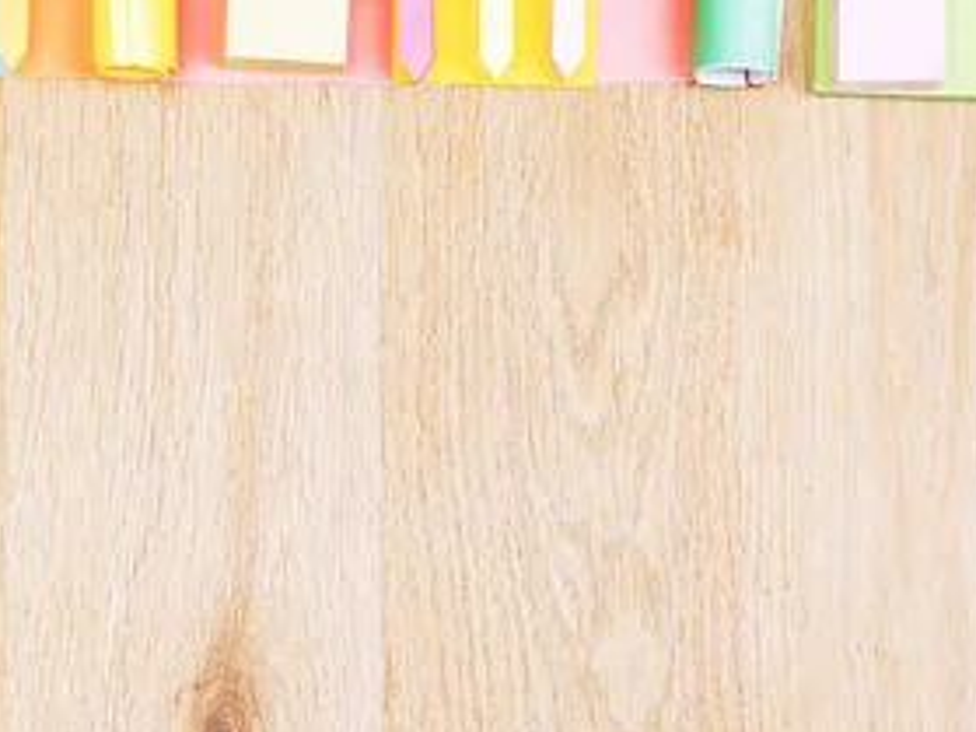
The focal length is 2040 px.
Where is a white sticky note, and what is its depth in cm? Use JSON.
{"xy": [288, 12], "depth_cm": 77.1}
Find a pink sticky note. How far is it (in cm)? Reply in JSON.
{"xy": [890, 26], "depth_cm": 78.1}
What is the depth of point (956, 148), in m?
0.80
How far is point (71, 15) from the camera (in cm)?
78.4
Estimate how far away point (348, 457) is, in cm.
78.8
